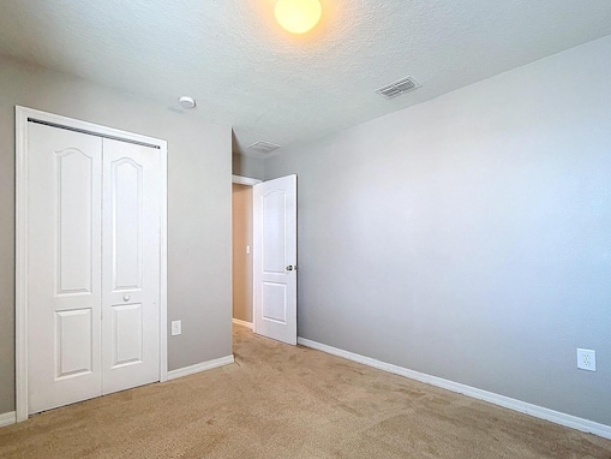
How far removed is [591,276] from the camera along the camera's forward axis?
2.05 m

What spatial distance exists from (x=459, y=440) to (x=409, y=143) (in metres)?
2.33

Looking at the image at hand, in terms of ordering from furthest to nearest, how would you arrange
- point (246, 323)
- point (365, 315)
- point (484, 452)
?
point (246, 323), point (365, 315), point (484, 452)

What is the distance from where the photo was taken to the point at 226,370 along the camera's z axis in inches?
116

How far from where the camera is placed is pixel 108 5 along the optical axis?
1738 millimetres

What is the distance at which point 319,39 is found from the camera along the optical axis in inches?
80.6

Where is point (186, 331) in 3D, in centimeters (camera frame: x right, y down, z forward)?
(-110, 95, 288)

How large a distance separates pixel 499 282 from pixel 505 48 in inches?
62.7

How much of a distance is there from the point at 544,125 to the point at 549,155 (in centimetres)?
21

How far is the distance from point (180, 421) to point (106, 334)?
0.96m

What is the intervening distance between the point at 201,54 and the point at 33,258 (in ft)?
5.94

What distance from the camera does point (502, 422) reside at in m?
2.08

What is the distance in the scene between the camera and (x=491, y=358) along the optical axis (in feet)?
7.89

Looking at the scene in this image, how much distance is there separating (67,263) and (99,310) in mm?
425

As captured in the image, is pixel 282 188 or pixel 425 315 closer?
pixel 425 315

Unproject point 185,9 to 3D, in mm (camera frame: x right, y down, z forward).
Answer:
(-654, -1185, 1784)

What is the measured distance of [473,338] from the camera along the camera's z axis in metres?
2.51

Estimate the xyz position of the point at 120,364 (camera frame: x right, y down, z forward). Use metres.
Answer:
(-1.50, 1.10, 2.50)

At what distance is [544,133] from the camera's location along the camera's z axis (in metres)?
2.29

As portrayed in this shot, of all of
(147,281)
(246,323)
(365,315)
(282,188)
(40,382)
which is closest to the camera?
(40,382)

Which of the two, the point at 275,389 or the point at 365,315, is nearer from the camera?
the point at 275,389

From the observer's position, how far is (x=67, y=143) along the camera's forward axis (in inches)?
92.9

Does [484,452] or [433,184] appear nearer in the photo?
[484,452]
